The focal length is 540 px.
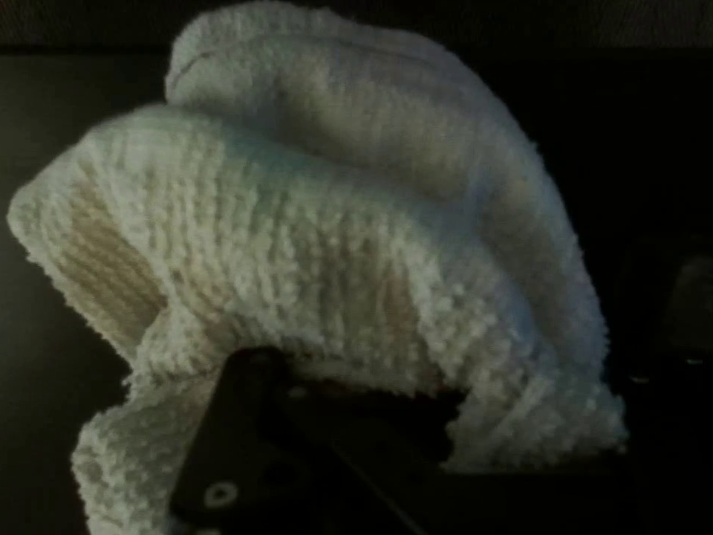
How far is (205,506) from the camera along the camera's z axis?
0.080m

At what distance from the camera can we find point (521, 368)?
0.104m

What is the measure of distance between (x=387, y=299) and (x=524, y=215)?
0.122 feet

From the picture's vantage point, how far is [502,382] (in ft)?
0.342

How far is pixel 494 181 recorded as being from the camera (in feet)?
0.400

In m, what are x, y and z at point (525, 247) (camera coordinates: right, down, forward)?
(0.038, -0.005, 0.123)

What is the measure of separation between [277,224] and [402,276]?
0.028 m

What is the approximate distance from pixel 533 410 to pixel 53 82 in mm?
143

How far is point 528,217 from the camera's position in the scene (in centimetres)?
12.2

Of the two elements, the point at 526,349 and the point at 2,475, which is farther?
the point at 2,475

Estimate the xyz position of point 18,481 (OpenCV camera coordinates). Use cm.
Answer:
(-11.4, 7.2, 18.6)

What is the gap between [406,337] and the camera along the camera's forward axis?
0.378 ft

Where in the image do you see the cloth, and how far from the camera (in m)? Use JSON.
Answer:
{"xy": [334, 245], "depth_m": 0.113}

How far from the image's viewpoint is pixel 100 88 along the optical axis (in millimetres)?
146

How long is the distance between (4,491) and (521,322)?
0.184m

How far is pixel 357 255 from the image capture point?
0.113 m
